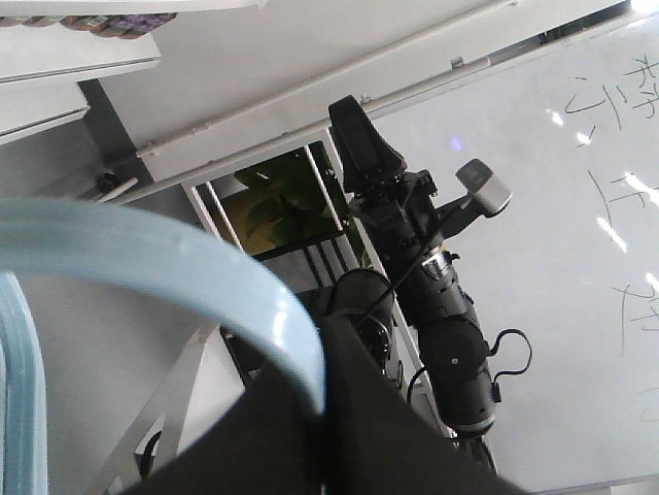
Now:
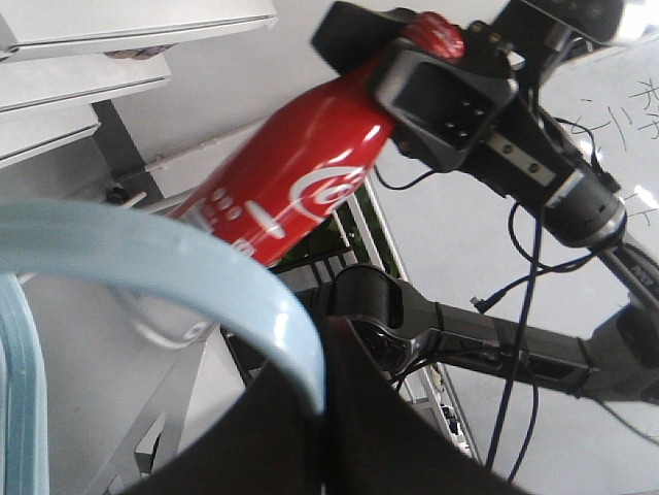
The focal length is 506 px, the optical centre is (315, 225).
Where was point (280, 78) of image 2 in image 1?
[272, 61]
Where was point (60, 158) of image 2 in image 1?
[48, 142]
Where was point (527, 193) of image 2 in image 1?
moved
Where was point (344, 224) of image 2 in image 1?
[337, 209]
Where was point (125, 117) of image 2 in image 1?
[114, 100]
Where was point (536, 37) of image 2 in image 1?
moved
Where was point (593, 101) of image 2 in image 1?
[587, 79]
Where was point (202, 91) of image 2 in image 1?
[193, 74]
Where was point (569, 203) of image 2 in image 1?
moved
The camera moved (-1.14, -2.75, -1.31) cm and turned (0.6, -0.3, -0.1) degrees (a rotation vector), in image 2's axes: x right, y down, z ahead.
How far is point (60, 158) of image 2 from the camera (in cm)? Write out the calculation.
Match in image 1: (48, 142)
Lens distortion: small
With the camera's turn undone = (48, 142) rotated by (-0.6, 0.3, 0.1) degrees = (52, 147)
Disparity in y = 147 - 158 = -11 px
Pixels from centre = 147 - 225 = -78 px
Depth = (focal length * move down - pixels from centre * move ahead) / disparity = (506 * (-2.75) - (-78) * (-1.31)) / (-11) = (-1391.5 - 102.18) / (-11) = -1493.68 / (-11) = 135.8 cm
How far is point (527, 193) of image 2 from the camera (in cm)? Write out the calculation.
Match in image 1: it moved, so can't triangulate
Depth by eye: about 36.8 cm
